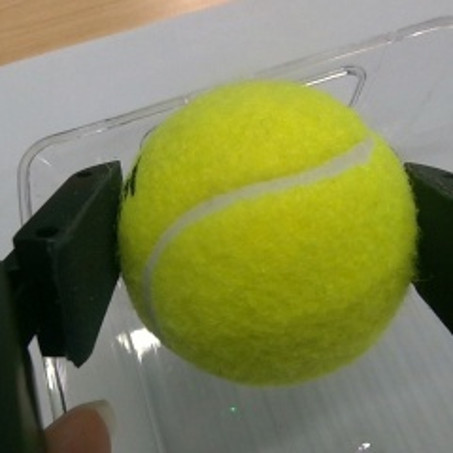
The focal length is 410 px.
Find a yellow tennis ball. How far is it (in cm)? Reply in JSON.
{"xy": [268, 225], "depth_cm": 7.6}
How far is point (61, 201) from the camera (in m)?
0.088
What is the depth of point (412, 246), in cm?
9.2
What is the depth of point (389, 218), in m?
0.084
